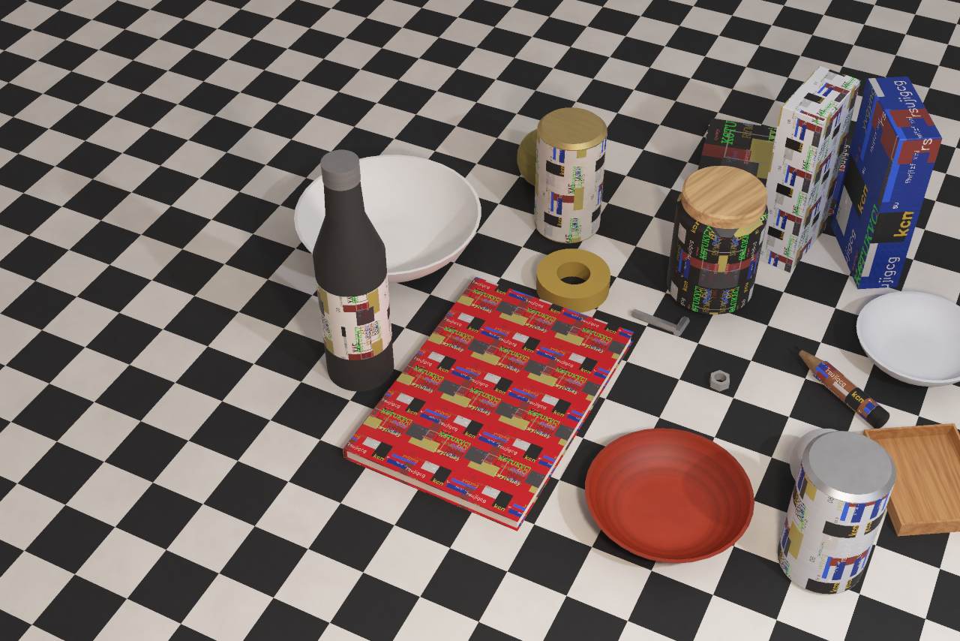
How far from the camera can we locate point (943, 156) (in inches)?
54.01

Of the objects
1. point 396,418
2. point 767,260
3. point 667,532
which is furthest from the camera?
point 767,260

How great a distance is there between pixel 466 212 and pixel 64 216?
413mm

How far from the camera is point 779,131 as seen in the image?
45.29 inches

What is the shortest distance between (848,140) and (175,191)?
28.17 inches

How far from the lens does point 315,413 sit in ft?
3.66

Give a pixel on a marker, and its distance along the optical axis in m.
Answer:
(846, 390), 1.111 m

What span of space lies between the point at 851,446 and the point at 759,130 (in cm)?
55.0

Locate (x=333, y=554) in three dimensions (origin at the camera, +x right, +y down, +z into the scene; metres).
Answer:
(-0.115, 0.184, 1.011)

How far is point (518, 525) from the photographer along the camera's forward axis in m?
1.03

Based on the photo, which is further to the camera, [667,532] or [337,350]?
[337,350]

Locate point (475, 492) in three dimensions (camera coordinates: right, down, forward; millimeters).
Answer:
(-4, 139, 1038)

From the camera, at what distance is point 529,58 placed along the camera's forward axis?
1.51 metres

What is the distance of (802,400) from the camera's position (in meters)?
1.12

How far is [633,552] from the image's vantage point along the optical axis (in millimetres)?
978

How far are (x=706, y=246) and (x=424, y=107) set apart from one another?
43.5cm

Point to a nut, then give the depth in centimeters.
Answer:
(721, 377), 113.9 centimeters

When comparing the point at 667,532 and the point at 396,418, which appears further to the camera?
the point at 396,418

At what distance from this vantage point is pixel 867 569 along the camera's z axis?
3.278 feet
